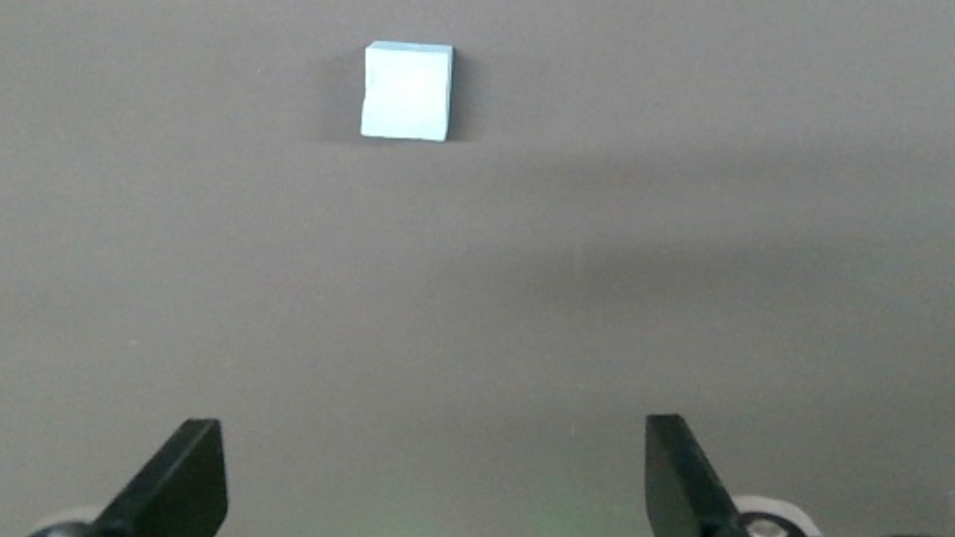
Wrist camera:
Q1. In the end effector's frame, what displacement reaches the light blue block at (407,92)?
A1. left 1.7 inches, up 4.0 inches, forward 13.7 inches

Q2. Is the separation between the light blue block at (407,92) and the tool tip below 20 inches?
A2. yes

